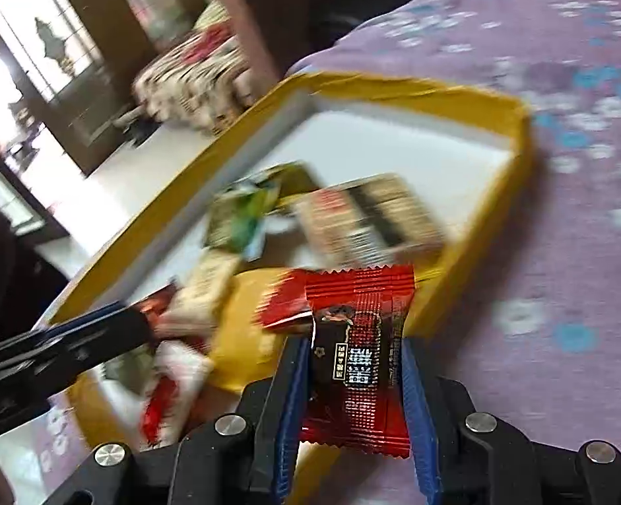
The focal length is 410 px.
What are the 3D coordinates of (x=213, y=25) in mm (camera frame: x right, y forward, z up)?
(-609, 2107, 1339)

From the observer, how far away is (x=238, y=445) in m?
0.075

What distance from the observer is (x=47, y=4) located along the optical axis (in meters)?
2.027

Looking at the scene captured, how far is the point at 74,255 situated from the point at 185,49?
1.391 metres

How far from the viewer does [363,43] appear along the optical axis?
40.3cm

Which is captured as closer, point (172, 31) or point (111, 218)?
point (111, 218)

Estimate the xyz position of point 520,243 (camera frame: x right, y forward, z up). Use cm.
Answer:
(11.7, 20.6, 0.5)

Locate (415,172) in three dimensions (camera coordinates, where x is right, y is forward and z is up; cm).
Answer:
(7.1, 26.7, 5.5)

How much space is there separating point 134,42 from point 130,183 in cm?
122.5

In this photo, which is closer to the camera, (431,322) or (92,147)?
(431,322)

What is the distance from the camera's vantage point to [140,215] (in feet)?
0.985

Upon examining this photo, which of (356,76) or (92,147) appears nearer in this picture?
(356,76)

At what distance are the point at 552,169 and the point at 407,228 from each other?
11.4cm

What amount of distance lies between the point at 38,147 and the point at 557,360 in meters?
3.713

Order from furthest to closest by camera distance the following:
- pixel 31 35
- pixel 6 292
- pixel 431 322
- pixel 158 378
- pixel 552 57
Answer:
pixel 31 35
pixel 6 292
pixel 552 57
pixel 158 378
pixel 431 322

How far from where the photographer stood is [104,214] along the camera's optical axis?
225.3 cm

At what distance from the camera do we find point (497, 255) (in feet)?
0.682

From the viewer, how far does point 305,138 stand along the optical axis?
34.4 centimetres

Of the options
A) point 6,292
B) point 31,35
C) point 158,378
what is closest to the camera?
point 158,378

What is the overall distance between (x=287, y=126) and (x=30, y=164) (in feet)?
11.470

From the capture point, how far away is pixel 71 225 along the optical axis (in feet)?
7.847

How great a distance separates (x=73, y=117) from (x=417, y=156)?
10.247ft

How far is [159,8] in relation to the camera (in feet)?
8.688
